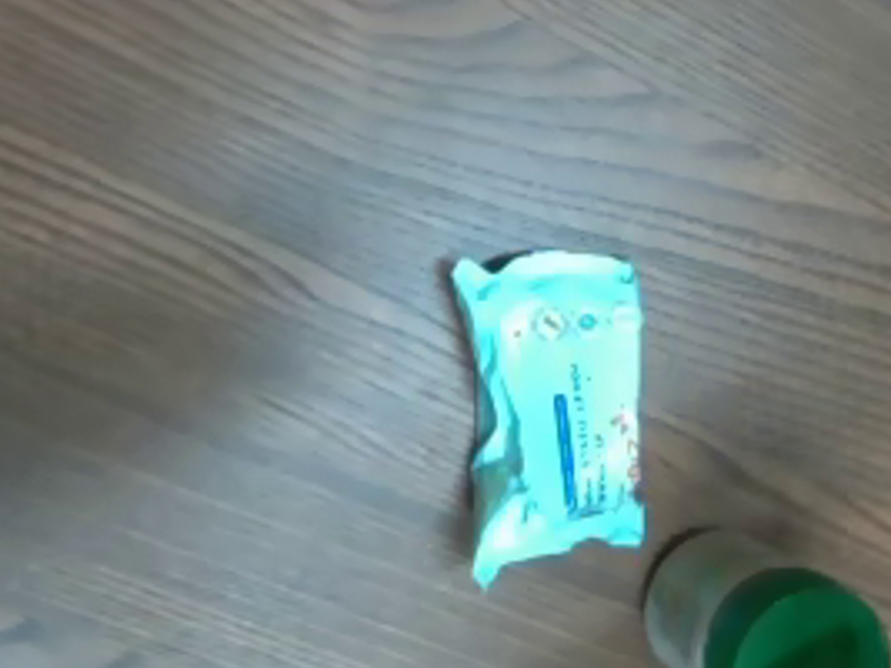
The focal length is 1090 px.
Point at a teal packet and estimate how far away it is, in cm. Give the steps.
Location: (552, 312)
Endpoints: (543, 252), (567, 548)
Apparent size = √((567 - 543)² + (548 - 252)²) = 297 px
Actual size ≈ 11.7 cm
Distance from the camera = focal length · actual size / apparent size = 1090 · 11.7 / 297 = 42.9 cm
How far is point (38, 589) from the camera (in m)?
0.40
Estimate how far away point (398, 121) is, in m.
0.42
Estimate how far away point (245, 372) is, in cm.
41.3
